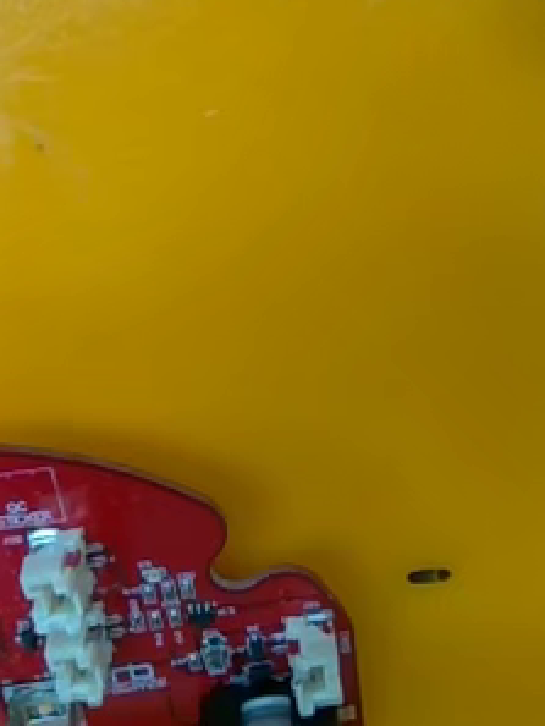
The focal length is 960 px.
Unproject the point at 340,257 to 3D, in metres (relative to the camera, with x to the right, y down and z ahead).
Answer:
(0.008, -0.012, 0.113)

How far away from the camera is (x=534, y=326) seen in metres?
0.117

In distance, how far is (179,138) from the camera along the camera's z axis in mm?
108

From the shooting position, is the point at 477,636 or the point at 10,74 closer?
the point at 10,74

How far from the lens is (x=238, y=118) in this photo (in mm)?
108

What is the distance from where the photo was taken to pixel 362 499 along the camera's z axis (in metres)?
0.124

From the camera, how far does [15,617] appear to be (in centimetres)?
11.3

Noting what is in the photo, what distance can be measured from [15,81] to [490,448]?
0.235 ft

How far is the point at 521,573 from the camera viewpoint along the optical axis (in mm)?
129

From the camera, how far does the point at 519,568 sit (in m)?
0.129

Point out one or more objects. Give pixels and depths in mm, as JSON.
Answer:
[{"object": "circuit board", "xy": [52, 629], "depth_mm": 105}]

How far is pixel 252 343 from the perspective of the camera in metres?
0.116

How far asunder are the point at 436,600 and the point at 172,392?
0.150 feet

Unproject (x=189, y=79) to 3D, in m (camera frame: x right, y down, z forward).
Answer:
(-0.009, -0.031, 0.106)

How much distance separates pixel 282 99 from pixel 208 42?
0.010m
